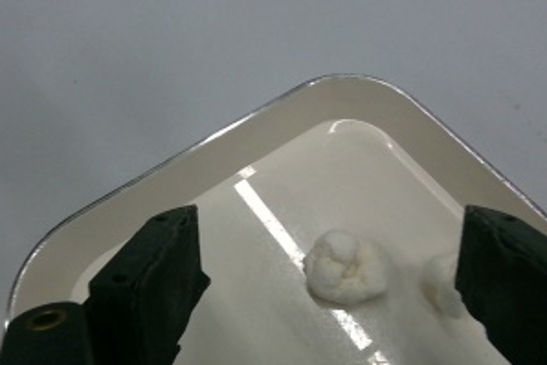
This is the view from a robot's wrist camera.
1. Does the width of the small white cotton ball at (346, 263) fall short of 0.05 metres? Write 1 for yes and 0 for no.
1
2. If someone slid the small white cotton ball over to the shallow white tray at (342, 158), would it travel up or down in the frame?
up
